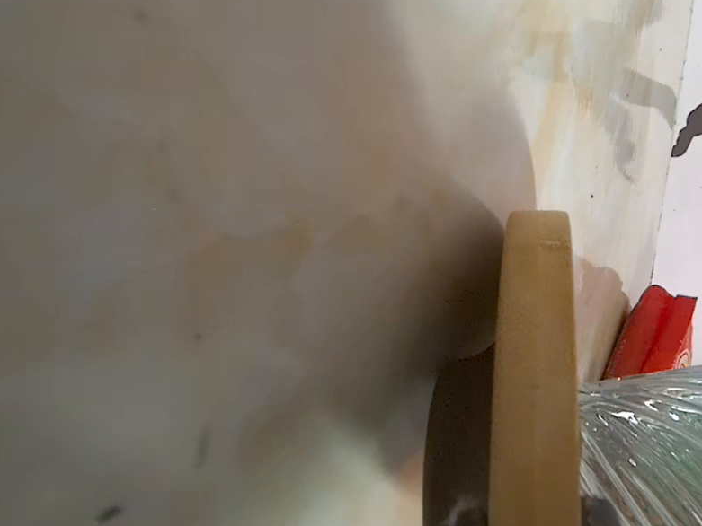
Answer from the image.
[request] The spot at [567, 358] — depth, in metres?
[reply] 0.086 metres
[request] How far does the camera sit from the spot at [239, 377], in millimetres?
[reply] 80 millimetres
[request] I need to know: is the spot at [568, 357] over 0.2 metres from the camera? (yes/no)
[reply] no
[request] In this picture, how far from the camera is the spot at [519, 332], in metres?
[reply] 0.088 metres
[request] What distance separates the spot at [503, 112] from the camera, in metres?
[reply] 0.120 metres
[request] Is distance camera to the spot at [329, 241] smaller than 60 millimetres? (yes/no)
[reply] no
